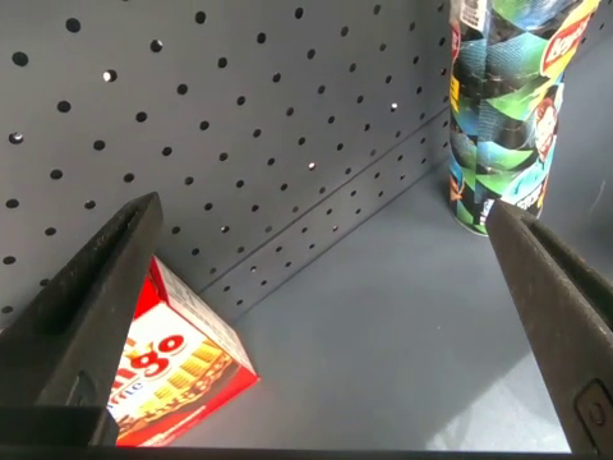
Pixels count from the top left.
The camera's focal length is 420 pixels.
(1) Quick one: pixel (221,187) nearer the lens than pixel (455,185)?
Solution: Yes
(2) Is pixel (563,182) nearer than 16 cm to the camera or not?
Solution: No
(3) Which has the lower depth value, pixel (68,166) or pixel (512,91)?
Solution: pixel (68,166)
